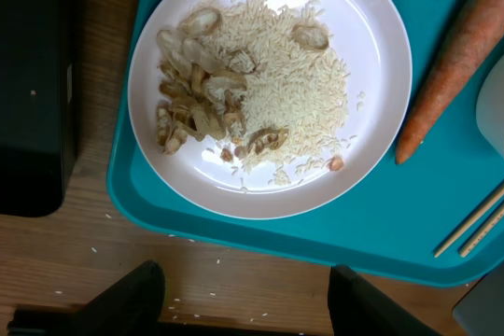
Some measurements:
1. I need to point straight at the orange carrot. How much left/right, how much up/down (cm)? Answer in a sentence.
Relative to where the gripper currently aims, the orange carrot lies 14.1 cm right and 7.5 cm up.
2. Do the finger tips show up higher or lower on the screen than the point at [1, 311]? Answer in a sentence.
In the photo, the finger tips appear higher than the point at [1, 311].
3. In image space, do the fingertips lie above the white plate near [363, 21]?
No.
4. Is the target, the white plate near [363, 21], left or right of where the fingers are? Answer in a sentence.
The white plate near [363, 21] is positioned to the gripper's right.
